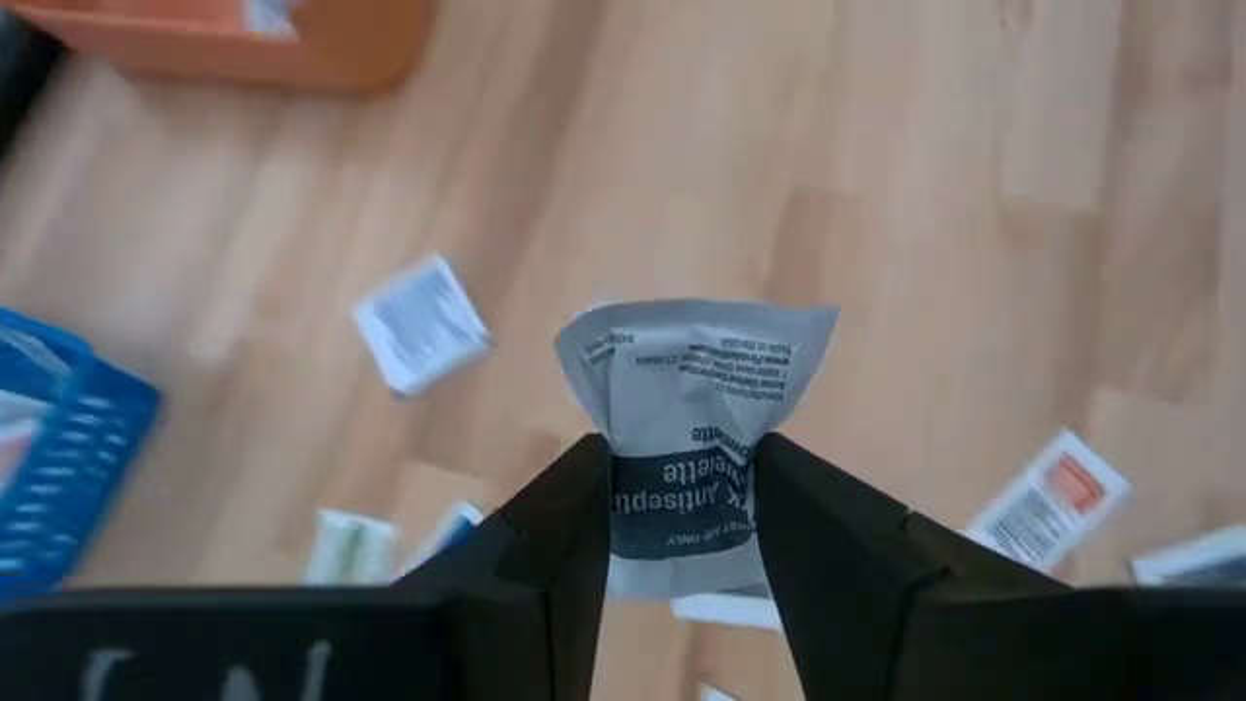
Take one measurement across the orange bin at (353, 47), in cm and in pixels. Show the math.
True size ~ 16.7 cm
Opposite edges: (65, 44), (423, 44)
Apparent size = 423 - 65 = 358 px
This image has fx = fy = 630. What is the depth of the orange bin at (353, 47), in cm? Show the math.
Distance from the camera = focal length * true size / apparent size = 630 * 16.7 / 358 = 29.4 cm
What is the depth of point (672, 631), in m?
0.246
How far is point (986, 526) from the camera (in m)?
0.249
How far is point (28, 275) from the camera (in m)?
0.300
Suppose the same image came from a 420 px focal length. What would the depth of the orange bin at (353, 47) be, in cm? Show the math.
Distance from the camera = focal length * true size / apparent size = 420 * 16.7 / 358 = 19.6 cm
